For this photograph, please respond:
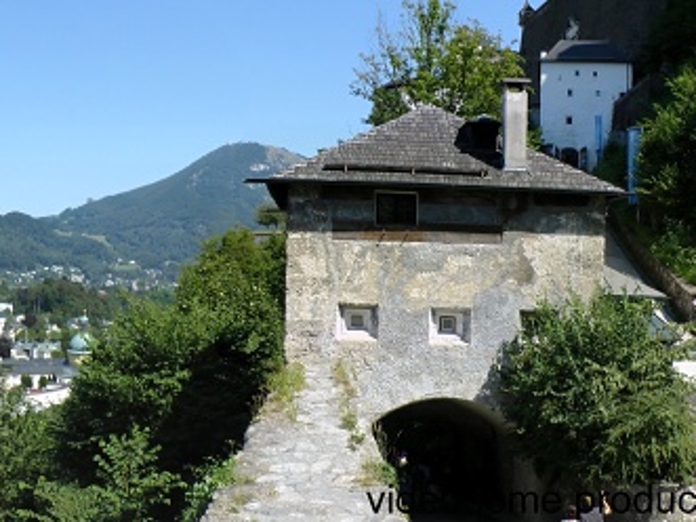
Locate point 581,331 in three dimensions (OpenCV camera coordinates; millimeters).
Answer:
(3186, 967, 15667)

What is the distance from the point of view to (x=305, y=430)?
49.2 feet

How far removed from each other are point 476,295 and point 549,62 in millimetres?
39531

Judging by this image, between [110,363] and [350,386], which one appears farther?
[110,363]

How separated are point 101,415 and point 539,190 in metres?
10.6

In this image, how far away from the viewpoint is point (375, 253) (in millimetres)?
16583

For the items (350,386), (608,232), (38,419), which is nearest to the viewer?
(350,386)

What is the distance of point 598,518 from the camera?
46.1 ft

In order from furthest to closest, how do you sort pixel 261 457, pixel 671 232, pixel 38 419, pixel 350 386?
pixel 671 232 > pixel 38 419 > pixel 350 386 > pixel 261 457

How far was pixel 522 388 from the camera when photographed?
1618 centimetres

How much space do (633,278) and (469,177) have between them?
18516 mm

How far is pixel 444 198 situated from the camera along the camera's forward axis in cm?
1681

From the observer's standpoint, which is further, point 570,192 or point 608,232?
point 608,232

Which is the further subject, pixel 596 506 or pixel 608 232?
pixel 608 232

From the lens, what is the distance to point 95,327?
87.6 feet

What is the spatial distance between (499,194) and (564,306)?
6.20ft

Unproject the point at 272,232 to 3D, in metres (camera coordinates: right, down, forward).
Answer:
(-2.85, -1.07, 42.04)

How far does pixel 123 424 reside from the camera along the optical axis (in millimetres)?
21589

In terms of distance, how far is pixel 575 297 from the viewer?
16.2 m

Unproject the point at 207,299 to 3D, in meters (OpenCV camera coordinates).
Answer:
(-3.67, 1.02, 28.95)

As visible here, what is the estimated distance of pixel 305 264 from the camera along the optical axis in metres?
16.5

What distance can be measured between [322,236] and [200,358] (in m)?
6.78

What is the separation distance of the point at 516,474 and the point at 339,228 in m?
5.25
